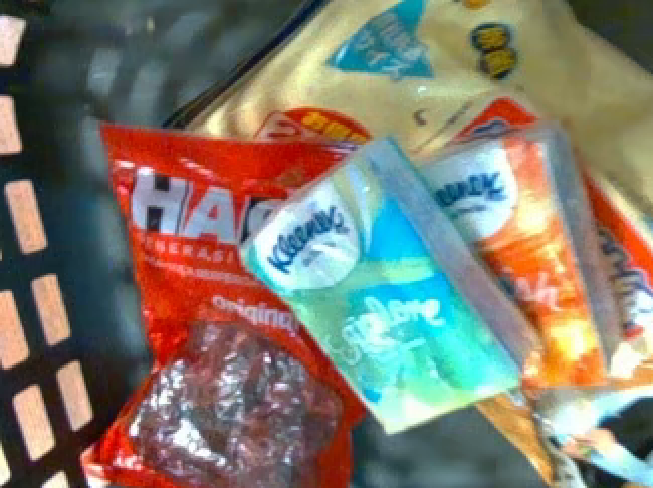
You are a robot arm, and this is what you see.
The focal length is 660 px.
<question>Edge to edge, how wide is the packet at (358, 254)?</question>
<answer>roughly 5.0 cm</answer>
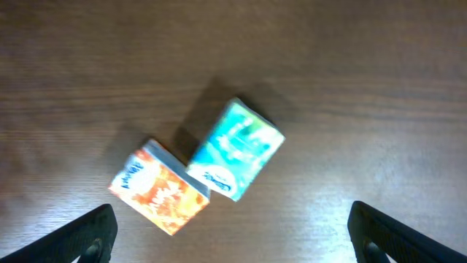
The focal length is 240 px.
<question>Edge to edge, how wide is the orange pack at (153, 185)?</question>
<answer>roughly 7.4 cm</answer>
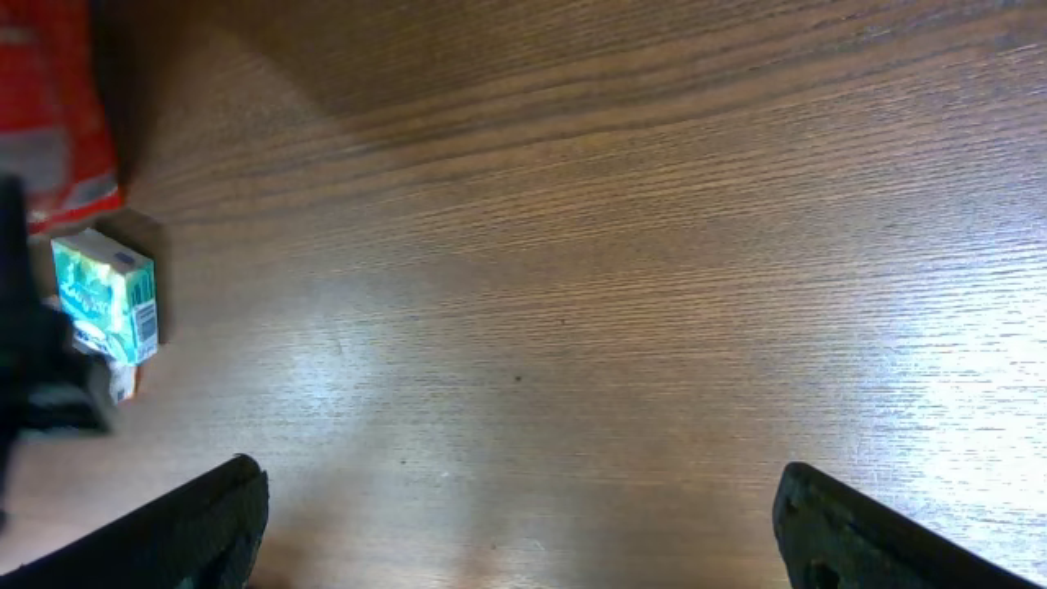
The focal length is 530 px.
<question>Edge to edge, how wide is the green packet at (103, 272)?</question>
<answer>roughly 6.1 cm</answer>
